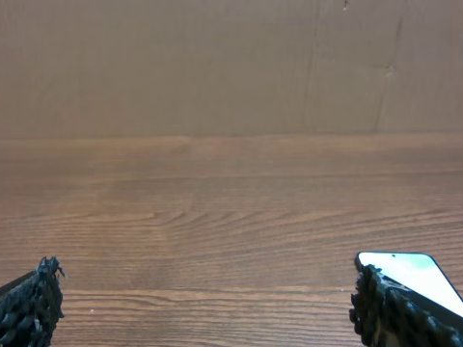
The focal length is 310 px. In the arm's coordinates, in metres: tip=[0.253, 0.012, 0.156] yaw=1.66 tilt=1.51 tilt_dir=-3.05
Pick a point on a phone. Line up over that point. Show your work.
Phone: pixel (411, 268)
Spot straight below the gripper: below the image
Error right in the image ~ 0.194 m
Error up in the image ~ 0.153 m
Image right, in the arm's axes = (cos(yaw), sin(yaw)) = (cos(1.66), sin(1.66)) = (-0.089, 0.996)
Image up, in the arm's axes = (-sin(yaw), cos(yaw)) = (-0.996, -0.089)
Move = error right * image right + error up * image up = 0.194 * (-0.089, 0.996) + 0.153 * (-0.996, -0.089) = (-0.170, 0.180) m
Goal = tip + move = (0.253, 0.012) + (-0.170, 0.180) = (0.083, 0.192) m
Length of the move = sqrt((-0.170)**2 + 0.180**2) = 0.248 m
Lined up to begin with (within 0.02 m)? 0.248 >= 0.02, so no
